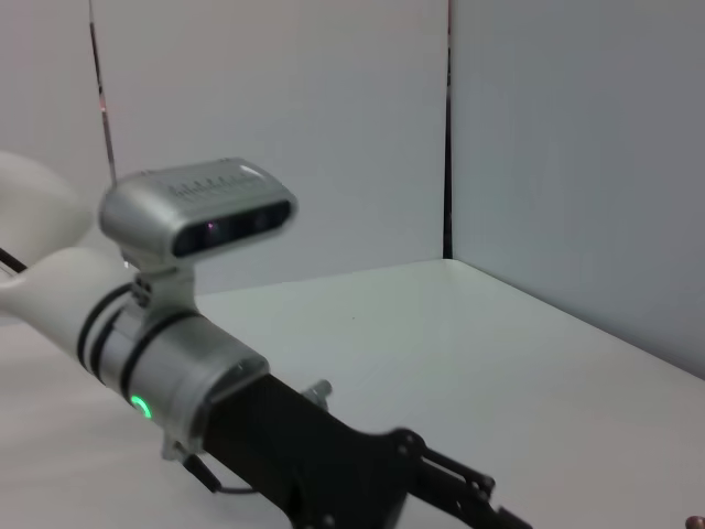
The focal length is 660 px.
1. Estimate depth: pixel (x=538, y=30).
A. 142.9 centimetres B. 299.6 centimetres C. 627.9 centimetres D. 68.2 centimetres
D. 68.2 centimetres
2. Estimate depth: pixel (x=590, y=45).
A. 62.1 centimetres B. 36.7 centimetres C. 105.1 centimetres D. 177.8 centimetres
A. 62.1 centimetres
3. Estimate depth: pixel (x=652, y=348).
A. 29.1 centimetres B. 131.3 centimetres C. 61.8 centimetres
C. 61.8 centimetres
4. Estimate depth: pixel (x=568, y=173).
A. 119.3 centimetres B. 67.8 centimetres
B. 67.8 centimetres
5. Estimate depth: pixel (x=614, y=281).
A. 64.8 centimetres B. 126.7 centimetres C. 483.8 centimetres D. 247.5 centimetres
A. 64.8 centimetres
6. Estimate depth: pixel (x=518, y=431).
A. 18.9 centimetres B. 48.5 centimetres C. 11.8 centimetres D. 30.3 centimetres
B. 48.5 centimetres
